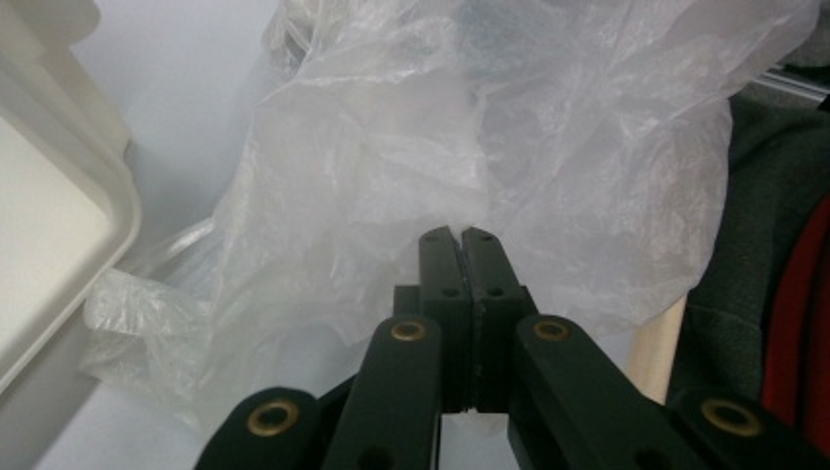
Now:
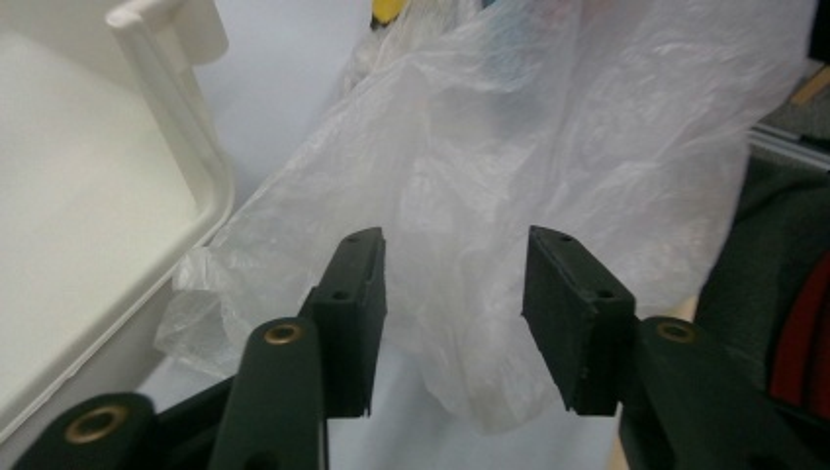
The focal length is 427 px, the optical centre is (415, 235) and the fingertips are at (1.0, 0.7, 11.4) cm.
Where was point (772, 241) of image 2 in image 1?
[766, 194]
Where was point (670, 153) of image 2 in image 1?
[657, 125]
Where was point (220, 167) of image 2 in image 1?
[112, 175]
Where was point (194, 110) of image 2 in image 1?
[63, 111]
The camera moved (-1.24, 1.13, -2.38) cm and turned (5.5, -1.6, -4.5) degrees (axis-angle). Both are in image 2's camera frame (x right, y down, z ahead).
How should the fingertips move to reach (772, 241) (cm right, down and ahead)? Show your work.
Match in image 1: (766, 194)
Lens distortion: small
Corrected for the turn = (766, 194) rotated by (-5.5, 1.6, 4.5) degrees = (786, 263)
Parallax in y = 263 - 241 = 22 px
Pixels from centre = 263 - 235 = 28 px
Depth = (focal length * move down - pixels from centre * move ahead) / parallax = (427 * 1.13 - 28 * (-2.38)) / 22 = (482.51 - (-66.64)) / 22 = 549.15 / 22 = 25.0 cm
Right of the camera: about 21.2 cm
Down from the camera: about 0.4 cm
Offset = (right, down, depth) - fingertips = (21.2, 0.4, 25.0) - (1.0, 0.7, 11.4) = (20.2, -0.3, 13.6) cm
Is that point where the fingertips would close? no
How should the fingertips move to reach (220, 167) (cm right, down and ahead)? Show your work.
Match in image 1: (112, 175)
Lens distortion: small
Corrected for the turn = (112, 175) rotated by (-5.5, 1.6, 4.5) degrees = (137, 195)
Parallax in x = 137 - 220 = -83 px
Pixels from centre = 137 - 415 = -278 px
Depth = (focal length * move right - pixels from centre * move ahead) / parallax = (427 * (-1.24) - (-278) * (-2.38)) / (-83) = (-529.48 - 661.64) / (-83) = -1191.12 / (-83) = 14.4 cm
Right of the camera = (x - centre x) * depth / focal length = (220 - 415) * 14.4 / 427 = -6.6 cm
Down from the camera = (y - centre y) * depth / focal length = (167 - 235) * 14.4 / 427 = -2.3 cm
Offset = (right, down, depth) - fingertips = (-6.6, -2.3, 14.4) - (1.0, 0.7, 11.4) = (-7.6, -3.0, 3.0) cm
Is that point where the fingertips would close? no
